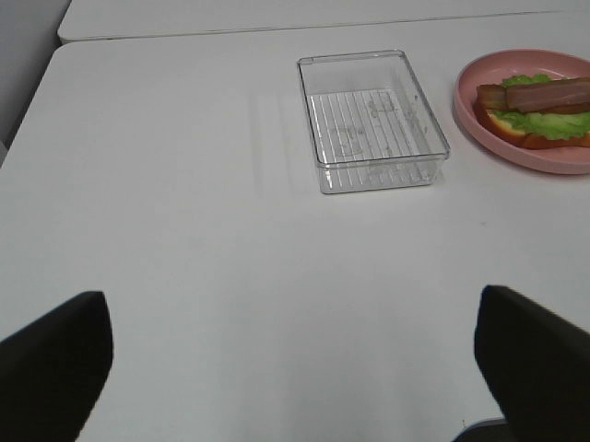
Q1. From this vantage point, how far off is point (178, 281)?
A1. Somewhere near 0.412m.

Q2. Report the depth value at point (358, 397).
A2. It's roughly 0.343m from the lens.

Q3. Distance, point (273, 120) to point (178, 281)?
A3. Just about 0.241m.

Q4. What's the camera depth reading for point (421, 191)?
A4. The depth is 0.480m.

